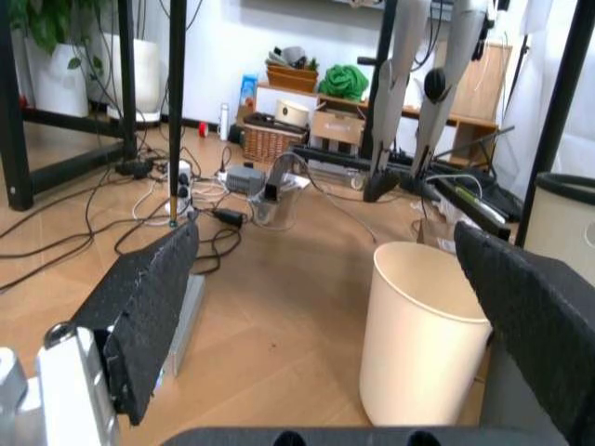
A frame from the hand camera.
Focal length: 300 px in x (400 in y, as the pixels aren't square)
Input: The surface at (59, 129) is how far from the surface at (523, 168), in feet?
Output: 10.1
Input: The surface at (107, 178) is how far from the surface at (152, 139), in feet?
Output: 2.7
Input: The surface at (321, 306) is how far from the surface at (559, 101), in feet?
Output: 2.7
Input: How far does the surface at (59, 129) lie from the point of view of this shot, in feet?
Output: 6.6
